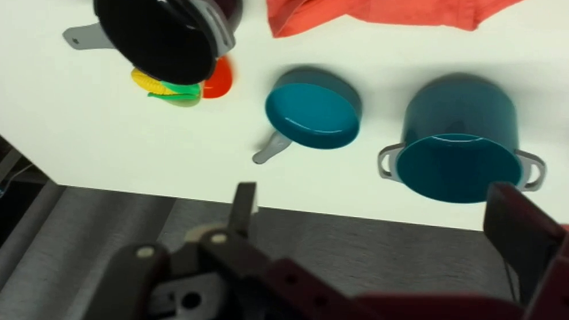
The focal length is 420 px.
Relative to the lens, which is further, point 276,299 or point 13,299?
point 13,299

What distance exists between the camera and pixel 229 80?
507 mm

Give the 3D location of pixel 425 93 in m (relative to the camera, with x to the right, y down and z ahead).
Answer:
(0.142, -0.067, 0.423)

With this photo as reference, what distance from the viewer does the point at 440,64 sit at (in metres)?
0.411

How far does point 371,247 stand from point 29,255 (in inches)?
38.49

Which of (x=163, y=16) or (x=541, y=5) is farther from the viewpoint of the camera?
(x=163, y=16)

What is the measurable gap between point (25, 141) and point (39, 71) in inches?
11.16

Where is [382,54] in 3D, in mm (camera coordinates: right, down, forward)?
(98, -107, 421)

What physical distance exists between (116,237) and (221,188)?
0.548 meters

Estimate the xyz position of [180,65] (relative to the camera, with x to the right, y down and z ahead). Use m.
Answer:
(-0.104, -0.095, 0.420)

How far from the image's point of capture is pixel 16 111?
73.6 centimetres

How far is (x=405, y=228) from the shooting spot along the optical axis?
0.910m

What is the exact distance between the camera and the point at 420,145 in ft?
1.578

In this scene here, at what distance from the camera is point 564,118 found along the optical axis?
42.8cm

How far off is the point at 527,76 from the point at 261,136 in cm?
33.3

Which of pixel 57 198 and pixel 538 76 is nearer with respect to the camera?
pixel 538 76

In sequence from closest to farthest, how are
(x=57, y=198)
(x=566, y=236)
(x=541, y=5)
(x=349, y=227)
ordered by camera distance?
(x=566, y=236) → (x=541, y=5) → (x=349, y=227) → (x=57, y=198)

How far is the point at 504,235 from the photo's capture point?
14.6 centimetres

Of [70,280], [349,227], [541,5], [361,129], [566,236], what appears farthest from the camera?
[70,280]

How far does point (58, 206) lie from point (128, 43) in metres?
1.043

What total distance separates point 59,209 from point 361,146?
3.494ft

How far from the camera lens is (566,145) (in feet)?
1.501

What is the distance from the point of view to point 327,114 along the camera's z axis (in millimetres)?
516
